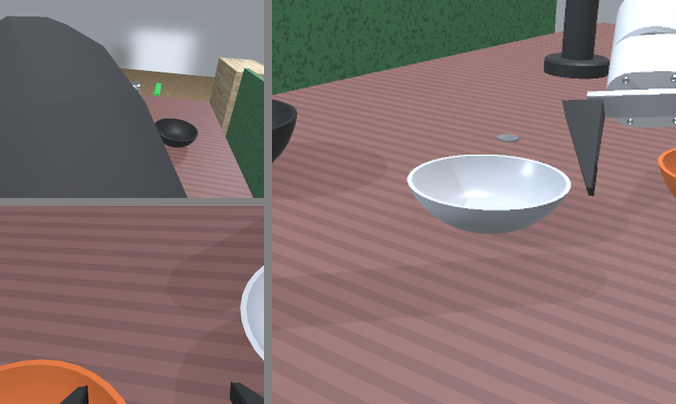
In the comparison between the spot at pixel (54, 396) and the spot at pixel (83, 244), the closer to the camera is the spot at pixel (54, 396).
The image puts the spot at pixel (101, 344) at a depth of 20.5 cm.
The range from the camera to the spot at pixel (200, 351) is 19.0 cm.
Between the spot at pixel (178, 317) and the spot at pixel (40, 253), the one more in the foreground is the spot at pixel (178, 317).
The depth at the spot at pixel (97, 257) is 26.8 cm.
